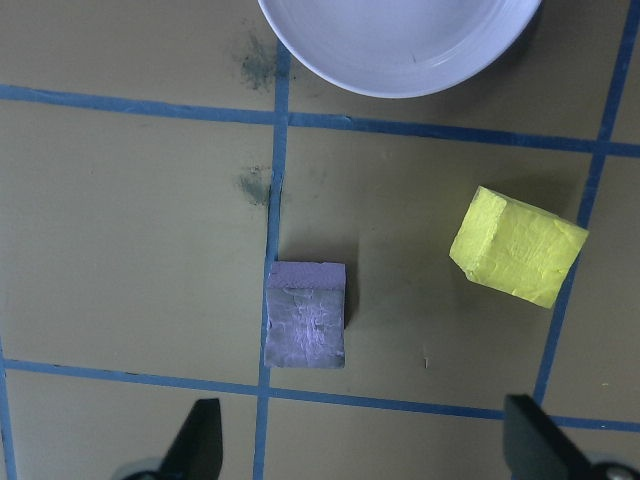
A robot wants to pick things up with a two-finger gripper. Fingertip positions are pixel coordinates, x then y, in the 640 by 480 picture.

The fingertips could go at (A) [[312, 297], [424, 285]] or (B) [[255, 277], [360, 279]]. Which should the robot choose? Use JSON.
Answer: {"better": "B", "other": "finger_hits_object"}

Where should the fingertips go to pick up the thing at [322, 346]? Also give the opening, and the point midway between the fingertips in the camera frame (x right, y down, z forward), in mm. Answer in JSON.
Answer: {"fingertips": [[259, 310], [358, 312]], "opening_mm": 77, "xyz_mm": [-13, 58, 358]}

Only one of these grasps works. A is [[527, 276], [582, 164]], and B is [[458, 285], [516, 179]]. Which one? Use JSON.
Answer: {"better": "B", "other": "finger_hits_object"}

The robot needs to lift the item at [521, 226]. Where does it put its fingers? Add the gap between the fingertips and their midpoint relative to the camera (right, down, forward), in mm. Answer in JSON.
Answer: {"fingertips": [[498, 294], [546, 195]], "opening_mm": 80, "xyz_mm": [143, 7, 338]}

